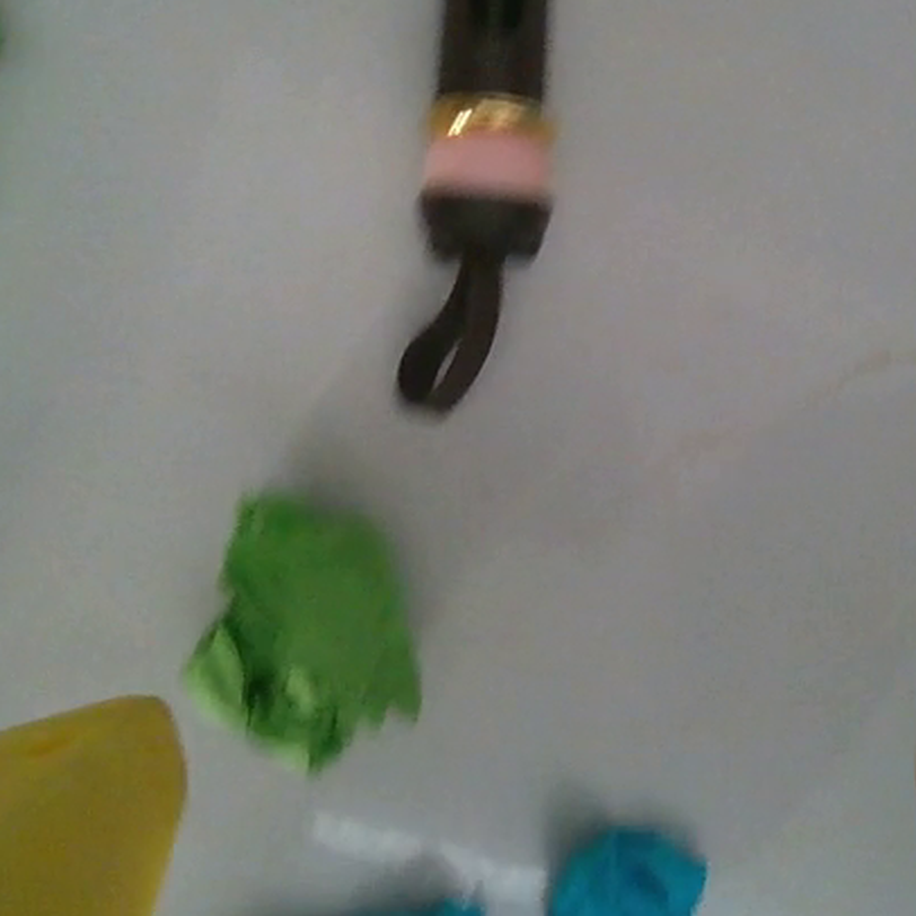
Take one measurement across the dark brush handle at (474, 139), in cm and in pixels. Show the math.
Physical size ≈ 2.5 cm
Edges: (430, 134), (549, 148)
Size in the image = √((549 - 430)² + (148 - 134)²) = 120 px
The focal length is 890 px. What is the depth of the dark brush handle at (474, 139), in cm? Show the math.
Depth = focal length · physical size / size in the image = 890 · 2.5 / 120 = 18.5 cm
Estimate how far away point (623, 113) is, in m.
0.208
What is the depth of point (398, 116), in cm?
20.4
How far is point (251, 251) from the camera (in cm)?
20.5
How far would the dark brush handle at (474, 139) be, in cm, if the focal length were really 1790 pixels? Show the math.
Depth = focal length · physical size / size in the image = 1790 · 2.5 / 120 = 37.3 cm
